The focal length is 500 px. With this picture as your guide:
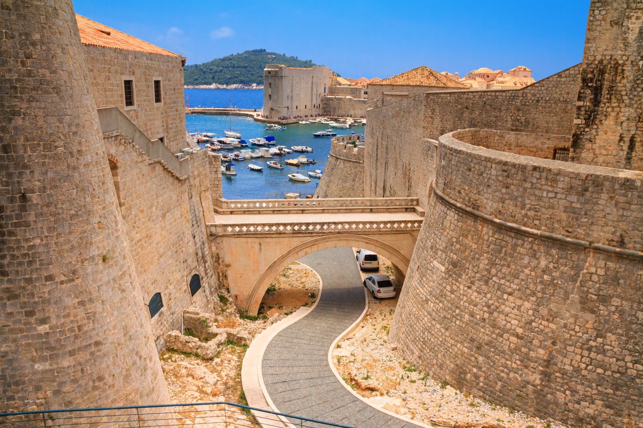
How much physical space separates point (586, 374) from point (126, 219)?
36.9 ft

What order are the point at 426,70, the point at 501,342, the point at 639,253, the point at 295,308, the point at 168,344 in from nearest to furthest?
the point at 639,253, the point at 501,342, the point at 168,344, the point at 295,308, the point at 426,70

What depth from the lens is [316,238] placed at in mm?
19344

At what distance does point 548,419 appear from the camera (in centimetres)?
1091

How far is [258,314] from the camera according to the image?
20.0m

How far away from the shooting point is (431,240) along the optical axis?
14.4 meters

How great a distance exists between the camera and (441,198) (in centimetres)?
1420

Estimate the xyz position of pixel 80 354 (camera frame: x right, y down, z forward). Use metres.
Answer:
(-3.86, 2.25, 8.04)

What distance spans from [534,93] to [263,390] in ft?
50.7

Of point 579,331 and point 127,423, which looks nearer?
point 127,423

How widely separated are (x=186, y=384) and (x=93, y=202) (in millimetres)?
6420

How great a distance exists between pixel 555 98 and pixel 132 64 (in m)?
15.6

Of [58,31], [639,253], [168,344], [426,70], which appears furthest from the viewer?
[426,70]

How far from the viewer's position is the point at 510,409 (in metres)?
11.4

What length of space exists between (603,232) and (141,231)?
11186mm

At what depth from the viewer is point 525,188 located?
11.2 metres

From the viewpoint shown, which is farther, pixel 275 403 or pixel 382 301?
pixel 382 301

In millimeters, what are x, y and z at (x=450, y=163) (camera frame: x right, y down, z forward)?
(3518, -1378, 13672)

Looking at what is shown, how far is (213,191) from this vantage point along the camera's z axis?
67.7 ft

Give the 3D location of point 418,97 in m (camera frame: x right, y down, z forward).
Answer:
(4.28, -5.17, 22.09)

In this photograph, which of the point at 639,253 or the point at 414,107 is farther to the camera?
the point at 414,107

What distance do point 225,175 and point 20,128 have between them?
56500mm

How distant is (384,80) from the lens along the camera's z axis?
30.5m
